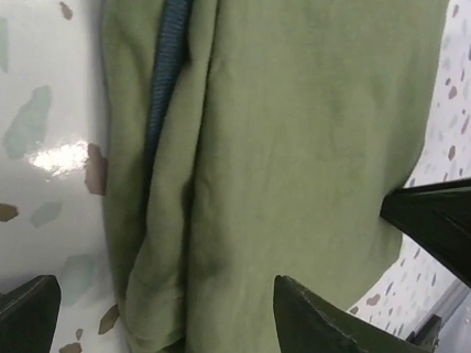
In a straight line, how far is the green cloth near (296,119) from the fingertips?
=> roughly 10.0 cm
